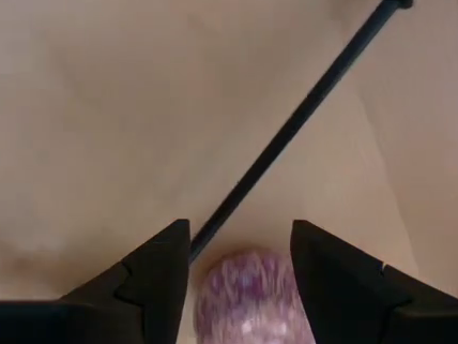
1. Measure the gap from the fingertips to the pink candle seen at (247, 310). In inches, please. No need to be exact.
Something like 2in.
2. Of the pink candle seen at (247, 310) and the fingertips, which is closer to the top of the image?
The fingertips are nearer the top of the image than the pink candle seen at (247, 310).
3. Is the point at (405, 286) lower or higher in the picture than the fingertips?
In the picture, the point at (405, 286) appears lower than the fingertips.
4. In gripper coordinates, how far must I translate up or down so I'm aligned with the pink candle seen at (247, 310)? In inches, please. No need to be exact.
Move the gripper 2in down.
